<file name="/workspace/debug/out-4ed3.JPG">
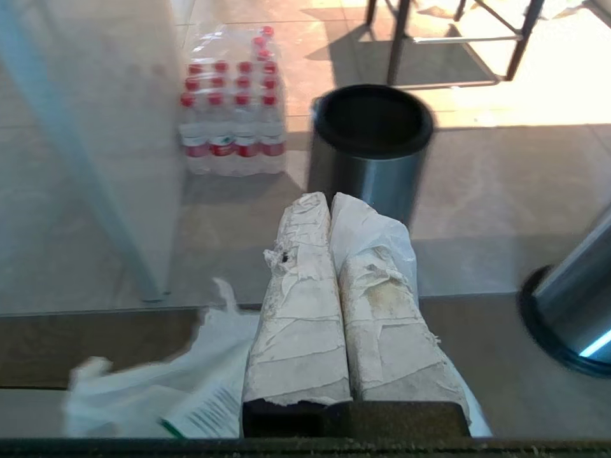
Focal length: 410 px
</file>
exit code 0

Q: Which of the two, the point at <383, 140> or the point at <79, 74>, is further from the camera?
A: point at <383, 140>
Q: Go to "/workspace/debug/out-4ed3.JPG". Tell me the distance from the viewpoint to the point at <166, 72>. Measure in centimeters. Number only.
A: 90.1
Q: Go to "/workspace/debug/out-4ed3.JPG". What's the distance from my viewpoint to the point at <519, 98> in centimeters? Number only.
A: 129.9
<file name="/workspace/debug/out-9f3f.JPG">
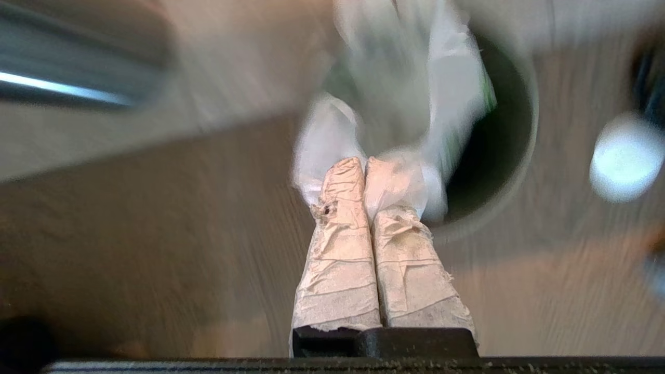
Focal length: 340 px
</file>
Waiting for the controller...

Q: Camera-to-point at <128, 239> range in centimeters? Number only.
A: 63.8
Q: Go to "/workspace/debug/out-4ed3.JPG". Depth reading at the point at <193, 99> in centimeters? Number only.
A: 92.0
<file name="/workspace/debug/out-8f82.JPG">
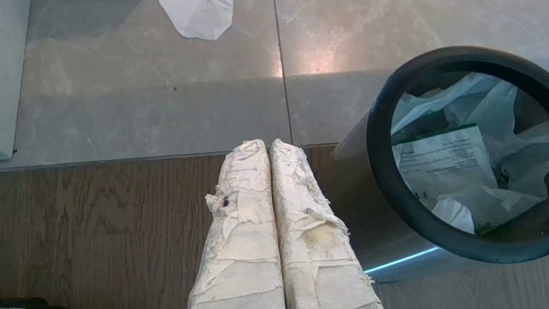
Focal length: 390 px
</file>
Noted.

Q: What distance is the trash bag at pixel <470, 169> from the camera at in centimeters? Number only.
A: 50.1
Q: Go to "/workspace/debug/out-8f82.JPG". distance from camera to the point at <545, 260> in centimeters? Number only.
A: 70.3
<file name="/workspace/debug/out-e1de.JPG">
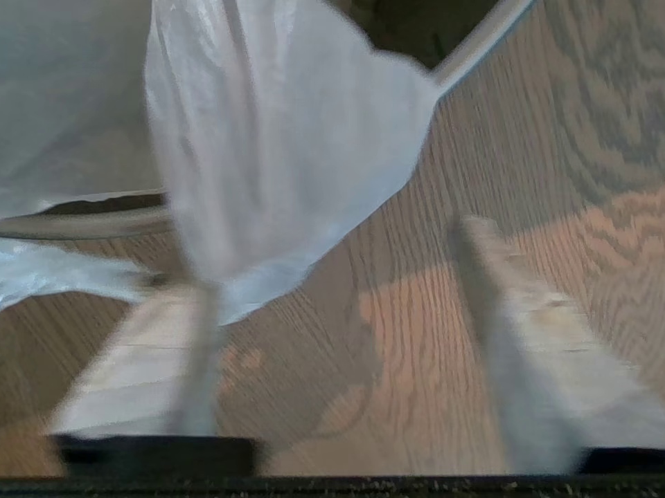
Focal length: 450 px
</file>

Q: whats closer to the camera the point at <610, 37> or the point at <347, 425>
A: point at <610, 37>
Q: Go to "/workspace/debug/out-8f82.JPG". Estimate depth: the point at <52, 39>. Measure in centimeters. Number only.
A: 77.5
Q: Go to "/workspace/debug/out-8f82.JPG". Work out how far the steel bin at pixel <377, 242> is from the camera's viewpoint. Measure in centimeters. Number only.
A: 45.2
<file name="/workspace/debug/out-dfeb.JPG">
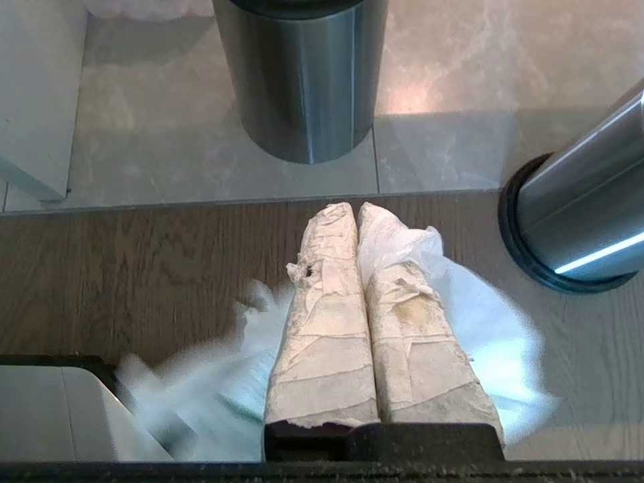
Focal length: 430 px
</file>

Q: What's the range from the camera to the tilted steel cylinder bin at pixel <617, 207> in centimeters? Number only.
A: 48.1
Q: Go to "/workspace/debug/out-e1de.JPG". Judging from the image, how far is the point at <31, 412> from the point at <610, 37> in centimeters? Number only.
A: 68.9
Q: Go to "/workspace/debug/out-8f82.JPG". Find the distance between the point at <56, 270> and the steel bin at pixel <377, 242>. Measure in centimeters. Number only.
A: 52.1
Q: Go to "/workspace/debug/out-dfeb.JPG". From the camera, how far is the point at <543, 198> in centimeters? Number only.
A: 60.7
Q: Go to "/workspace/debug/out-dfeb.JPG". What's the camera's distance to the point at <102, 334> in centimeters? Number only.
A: 65.6
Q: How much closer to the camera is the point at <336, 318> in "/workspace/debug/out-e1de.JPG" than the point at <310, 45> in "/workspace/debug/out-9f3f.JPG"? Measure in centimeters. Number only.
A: 10.2
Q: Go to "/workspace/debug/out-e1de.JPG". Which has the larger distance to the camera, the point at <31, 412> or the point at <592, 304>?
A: point at <592, 304>
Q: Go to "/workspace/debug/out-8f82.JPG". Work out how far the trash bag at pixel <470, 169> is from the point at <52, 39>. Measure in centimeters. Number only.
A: 78.6
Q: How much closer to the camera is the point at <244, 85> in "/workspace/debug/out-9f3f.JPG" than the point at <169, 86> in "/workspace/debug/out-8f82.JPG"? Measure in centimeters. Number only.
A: 15.8
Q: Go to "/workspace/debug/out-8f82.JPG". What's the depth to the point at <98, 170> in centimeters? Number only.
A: 68.6
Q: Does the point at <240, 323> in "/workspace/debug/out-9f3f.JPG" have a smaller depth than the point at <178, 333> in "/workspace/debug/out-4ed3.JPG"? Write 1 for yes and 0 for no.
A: 1
